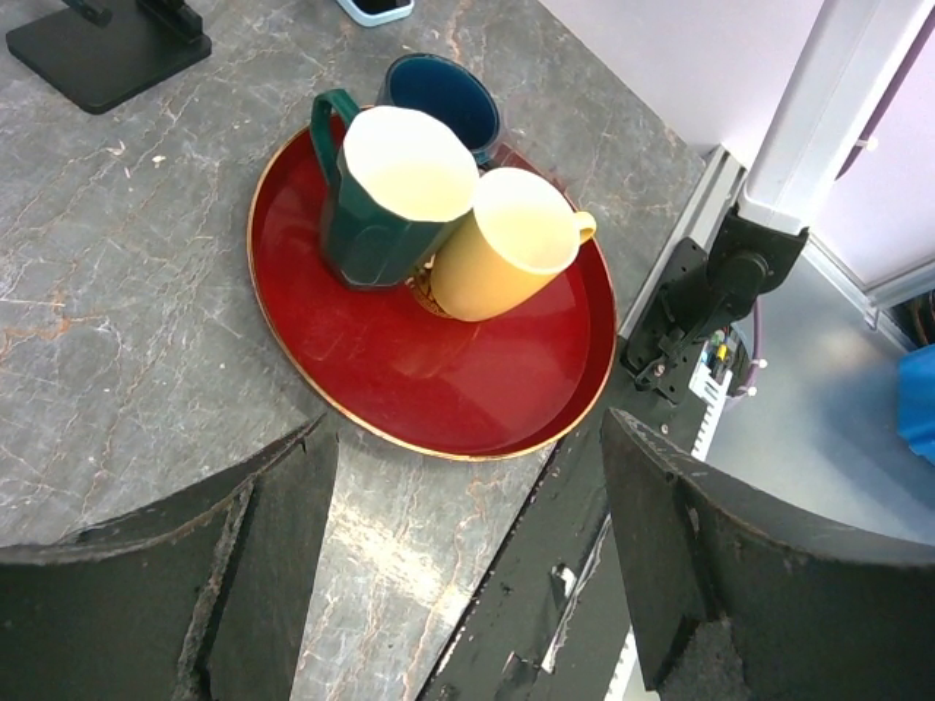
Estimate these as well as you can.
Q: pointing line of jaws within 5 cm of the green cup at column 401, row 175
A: No
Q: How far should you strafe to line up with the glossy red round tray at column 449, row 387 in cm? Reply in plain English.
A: The horizontal offset in the image from the tool tip to the glossy red round tray is 1.8 cm to the left.
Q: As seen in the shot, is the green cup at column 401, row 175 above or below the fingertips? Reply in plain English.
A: In the shot, the green cup at column 401, row 175 is above the fingertips.
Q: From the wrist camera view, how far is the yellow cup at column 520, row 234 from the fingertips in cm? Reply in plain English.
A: From the fingertips, the distance to the yellow cup at column 520, row 234 comes to 24.0 cm.
